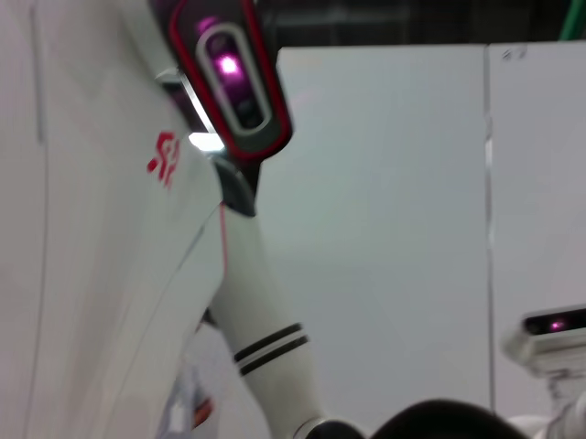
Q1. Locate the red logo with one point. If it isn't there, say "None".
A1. (164, 155)

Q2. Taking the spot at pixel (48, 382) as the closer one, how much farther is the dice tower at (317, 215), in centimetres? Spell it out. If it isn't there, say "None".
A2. None

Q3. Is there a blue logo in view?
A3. no

